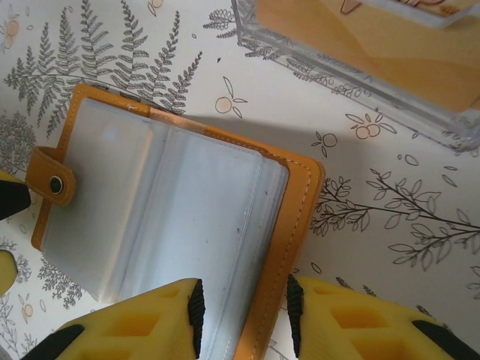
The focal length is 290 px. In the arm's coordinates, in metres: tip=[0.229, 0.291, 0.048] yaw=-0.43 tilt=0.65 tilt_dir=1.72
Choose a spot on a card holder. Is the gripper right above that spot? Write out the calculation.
Card holder: pixel (175, 198)
Going straight down, the gripper lands at: (258, 282)
Gap right in the picture ≈ -0.041 m
Gap up in the picture ≈ 0.031 m
Picture right, in the arm's axes = (cos(yaw), sin(yaw)) = (cos(-0.43), sin(-0.43)) = (0.909, -0.417)
Picture up, in the arm's axes = (-sin(yaw), cos(yaw)) = (0.417, 0.909)
Move = gap right × picture right + gap up × picture up = -0.041 × (0.909, -0.417) + 0.031 × (0.417, 0.909) = (-0.024, 0.045) m
Goal = tip + move = (0.229, 0.291) + (-0.024, 0.045) = (0.205, 0.336) m
Length of the move = √((-0.024)² + 0.045²) = 0.051 m
Lined up (within 0.02 m)? 0.051 ≥ 0.02, so no
